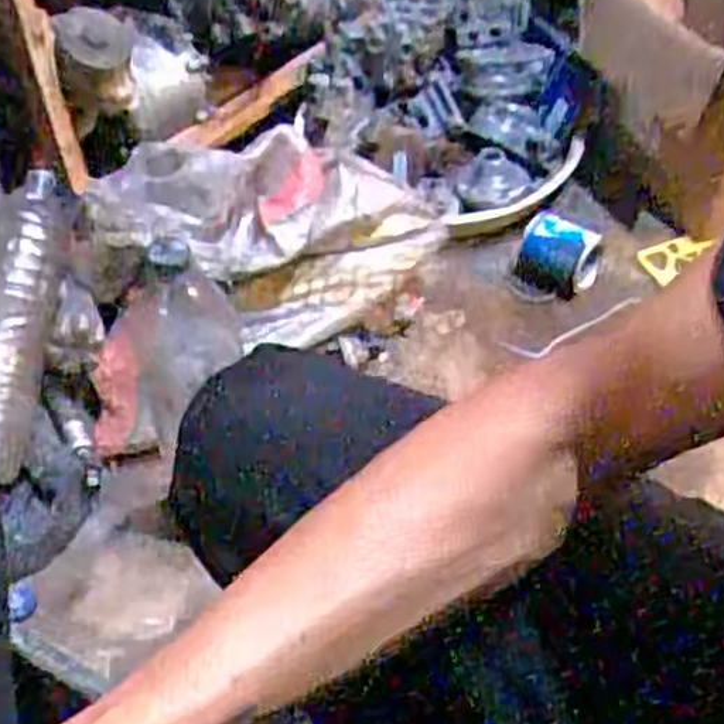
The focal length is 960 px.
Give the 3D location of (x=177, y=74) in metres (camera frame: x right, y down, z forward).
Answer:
(-0.206, -0.321, 1.075)

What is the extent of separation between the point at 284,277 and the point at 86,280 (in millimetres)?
194

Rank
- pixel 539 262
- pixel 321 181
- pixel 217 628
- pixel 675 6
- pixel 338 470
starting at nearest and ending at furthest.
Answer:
1. pixel 217 628
2. pixel 338 470
3. pixel 321 181
4. pixel 539 262
5. pixel 675 6

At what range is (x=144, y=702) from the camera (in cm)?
31.2

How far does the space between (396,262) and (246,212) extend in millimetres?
165

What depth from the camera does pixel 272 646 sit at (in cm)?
32.4

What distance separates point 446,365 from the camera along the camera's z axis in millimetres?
1087

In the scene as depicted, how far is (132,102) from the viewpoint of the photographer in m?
1.024

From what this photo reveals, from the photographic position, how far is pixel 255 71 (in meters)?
1.201

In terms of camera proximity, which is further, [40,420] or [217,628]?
[40,420]

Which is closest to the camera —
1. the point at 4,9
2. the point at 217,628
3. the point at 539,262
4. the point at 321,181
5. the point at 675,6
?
the point at 217,628

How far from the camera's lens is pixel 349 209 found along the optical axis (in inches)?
38.36

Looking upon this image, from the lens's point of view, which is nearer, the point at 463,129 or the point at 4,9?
the point at 4,9

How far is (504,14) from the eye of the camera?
1214 mm

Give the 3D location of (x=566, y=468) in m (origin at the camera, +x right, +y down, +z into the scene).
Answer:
(0.077, 0.040, 0.361)

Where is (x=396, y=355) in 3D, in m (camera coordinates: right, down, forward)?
(0.038, -0.007, 1.054)

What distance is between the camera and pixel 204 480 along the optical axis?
0.447m

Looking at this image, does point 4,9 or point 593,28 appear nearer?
point 4,9

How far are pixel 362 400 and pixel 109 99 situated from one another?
676 mm

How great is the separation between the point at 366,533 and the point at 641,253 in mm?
857

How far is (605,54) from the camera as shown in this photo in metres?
1.253

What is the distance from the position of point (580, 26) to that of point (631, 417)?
1029 millimetres

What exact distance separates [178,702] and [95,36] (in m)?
0.779
